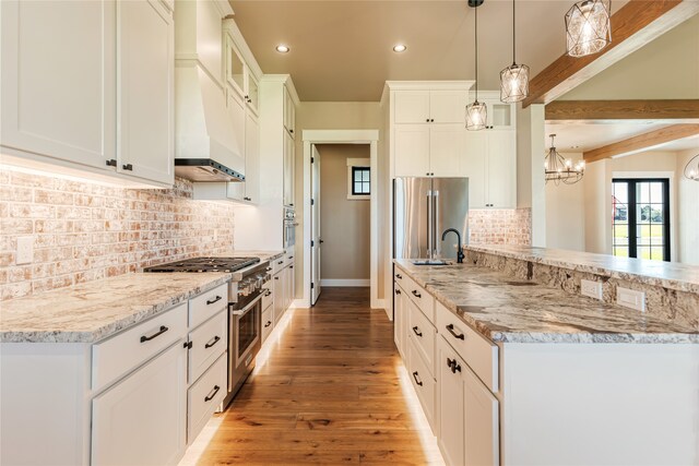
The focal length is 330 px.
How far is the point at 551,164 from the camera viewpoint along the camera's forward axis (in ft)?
20.1

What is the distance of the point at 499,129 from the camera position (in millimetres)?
4359

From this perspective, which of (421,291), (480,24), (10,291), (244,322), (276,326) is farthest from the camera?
(276,326)

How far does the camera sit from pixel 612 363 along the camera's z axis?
3.15 feet

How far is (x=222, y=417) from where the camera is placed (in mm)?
2059

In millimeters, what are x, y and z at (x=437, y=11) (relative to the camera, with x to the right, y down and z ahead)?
(726, -1831, 2717)

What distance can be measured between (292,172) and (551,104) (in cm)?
356

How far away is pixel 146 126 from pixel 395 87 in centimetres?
313

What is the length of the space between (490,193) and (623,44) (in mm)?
1965

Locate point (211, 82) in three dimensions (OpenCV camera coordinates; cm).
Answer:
(-100, -109, 239)

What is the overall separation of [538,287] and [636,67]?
4094mm

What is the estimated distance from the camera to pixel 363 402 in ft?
7.36

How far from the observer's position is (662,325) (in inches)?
40.3

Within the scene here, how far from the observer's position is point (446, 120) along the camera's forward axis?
4.14m

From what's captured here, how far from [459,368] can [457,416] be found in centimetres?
20

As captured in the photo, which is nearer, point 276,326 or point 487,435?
point 487,435

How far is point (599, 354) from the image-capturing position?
963mm

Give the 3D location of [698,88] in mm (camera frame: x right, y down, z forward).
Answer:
(4389, -1813, 4137)

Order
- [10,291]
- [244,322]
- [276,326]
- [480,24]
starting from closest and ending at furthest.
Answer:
[10,291], [244,322], [480,24], [276,326]

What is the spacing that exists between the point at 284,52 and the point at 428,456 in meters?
3.65

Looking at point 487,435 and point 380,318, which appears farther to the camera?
point 380,318

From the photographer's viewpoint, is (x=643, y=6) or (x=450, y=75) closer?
(x=643, y=6)

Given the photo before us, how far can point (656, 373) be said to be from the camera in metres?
0.95
